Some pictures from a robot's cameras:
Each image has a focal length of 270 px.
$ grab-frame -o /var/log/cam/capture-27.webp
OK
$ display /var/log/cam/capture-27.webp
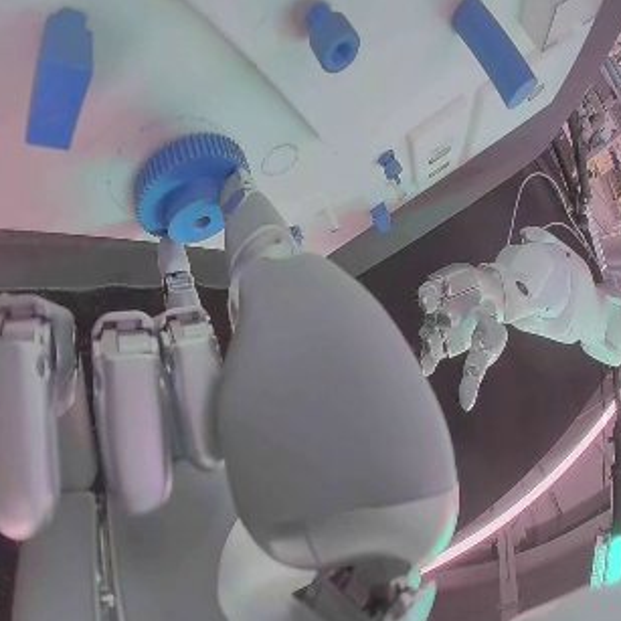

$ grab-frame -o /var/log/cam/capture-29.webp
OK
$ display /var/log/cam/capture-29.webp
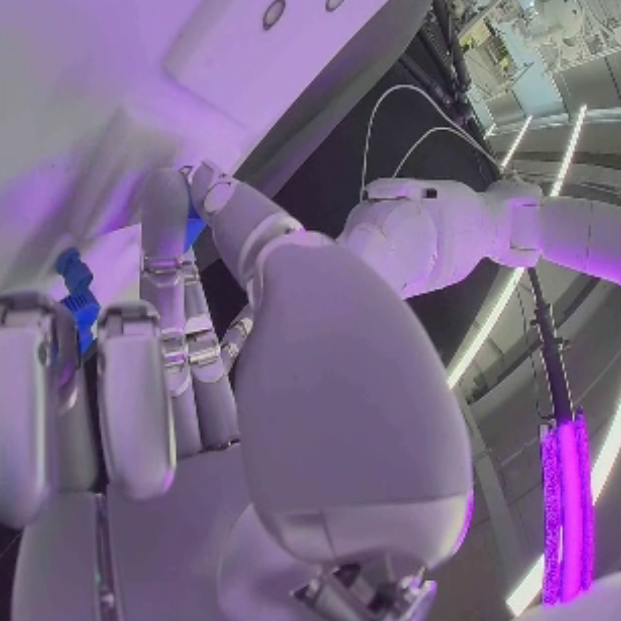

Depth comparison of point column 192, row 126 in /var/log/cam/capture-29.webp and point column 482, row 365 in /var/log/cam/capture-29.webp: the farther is point column 482, row 365 in /var/log/cam/capture-29.webp.
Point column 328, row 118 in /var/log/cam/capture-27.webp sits 11.1 cm from the camera.
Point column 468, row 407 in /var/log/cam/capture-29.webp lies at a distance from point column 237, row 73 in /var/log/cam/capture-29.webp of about 332.2 cm.
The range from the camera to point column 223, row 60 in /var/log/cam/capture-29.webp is 8.3 cm.
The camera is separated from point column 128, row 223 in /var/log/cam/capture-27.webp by 12.5 cm.
